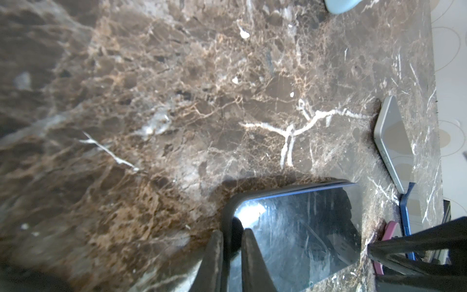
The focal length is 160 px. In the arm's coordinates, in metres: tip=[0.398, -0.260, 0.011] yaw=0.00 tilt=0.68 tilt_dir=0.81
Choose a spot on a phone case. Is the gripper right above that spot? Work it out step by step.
Phone case: at (227, 210)
Where the gripper would land: (229, 240)
Error right in the picture: about -0.001 m
Error up in the picture: about 0.016 m
Picture right, in the arm's axes = (cos(yaw), sin(yaw)) = (cos(0.00), sin(0.00)) = (1.000, 0.000)
Picture up, in the arm's axes = (-sin(yaw), cos(yaw)) = (0.000, 1.000)
Move = error right * picture right + error up * picture up = -0.001 * (1.000, 0.000) + 0.016 * (0.000, 1.000) = (-0.001, 0.016) m
Goal = tip + move = (0.398, -0.260) + (-0.001, 0.016) = (0.397, -0.244) m
Length of the move = sqrt((-0.001)^2 + 0.016^2) = 0.016 m
Lined up (within 0.02 m)? 0.016 < 0.02, so yes
